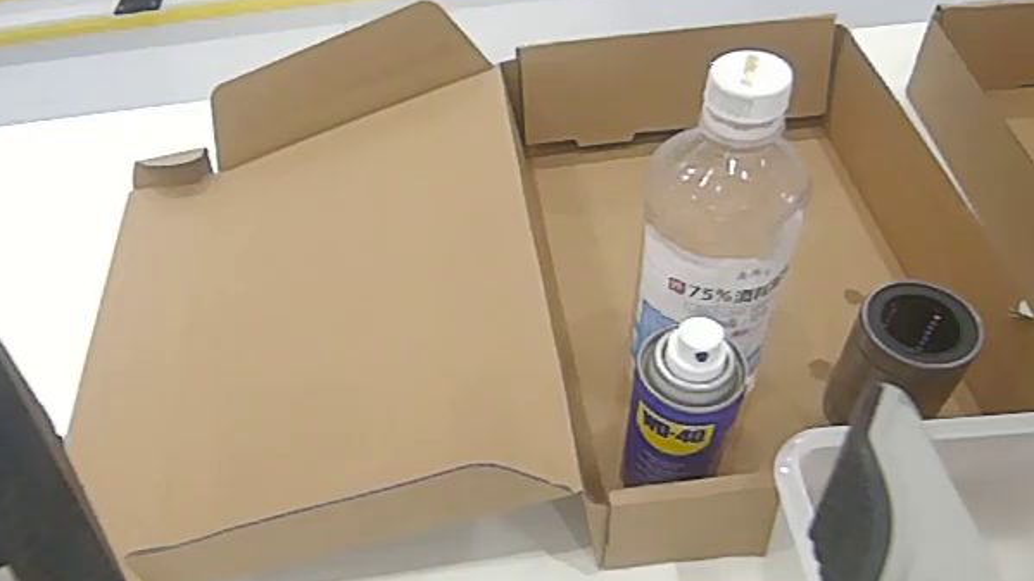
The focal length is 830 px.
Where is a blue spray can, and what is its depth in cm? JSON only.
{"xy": [689, 381], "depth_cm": 31.6}
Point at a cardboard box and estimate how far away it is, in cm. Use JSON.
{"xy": [375, 330], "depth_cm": 42.1}
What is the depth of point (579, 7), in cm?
218.1
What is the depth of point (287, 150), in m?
0.55
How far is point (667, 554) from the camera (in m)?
0.37
